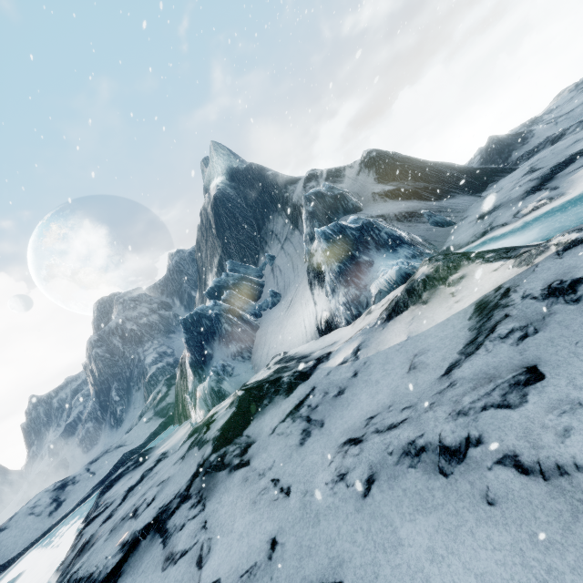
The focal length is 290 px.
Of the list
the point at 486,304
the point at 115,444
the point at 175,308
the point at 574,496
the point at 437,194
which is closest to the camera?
the point at 574,496

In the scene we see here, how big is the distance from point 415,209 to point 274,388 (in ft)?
61.3

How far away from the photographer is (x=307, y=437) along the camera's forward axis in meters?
7.48

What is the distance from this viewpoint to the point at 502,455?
11.9 ft

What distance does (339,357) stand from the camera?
10.9 m

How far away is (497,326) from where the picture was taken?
18.7 ft

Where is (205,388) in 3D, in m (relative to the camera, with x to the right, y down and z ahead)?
(-6.02, 6.79, 20.39)

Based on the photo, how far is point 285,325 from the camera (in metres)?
22.2

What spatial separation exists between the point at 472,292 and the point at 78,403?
84.9m

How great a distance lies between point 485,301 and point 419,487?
4.86m

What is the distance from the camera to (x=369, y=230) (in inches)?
766

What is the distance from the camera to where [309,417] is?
834cm

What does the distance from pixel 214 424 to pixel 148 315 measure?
207ft

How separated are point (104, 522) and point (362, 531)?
13.7 metres

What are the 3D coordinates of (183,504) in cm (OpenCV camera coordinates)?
(-303, 596, 817)

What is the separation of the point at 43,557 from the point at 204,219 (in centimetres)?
4101

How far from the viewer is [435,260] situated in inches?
432

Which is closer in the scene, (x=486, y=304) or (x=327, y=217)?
(x=486, y=304)

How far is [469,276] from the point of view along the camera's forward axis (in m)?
8.84

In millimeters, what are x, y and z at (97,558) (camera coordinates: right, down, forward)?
(-5805, 8018, 8742)

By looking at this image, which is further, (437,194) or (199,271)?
(199,271)

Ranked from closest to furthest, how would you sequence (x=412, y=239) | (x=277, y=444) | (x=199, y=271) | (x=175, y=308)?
(x=277, y=444) < (x=412, y=239) < (x=199, y=271) < (x=175, y=308)
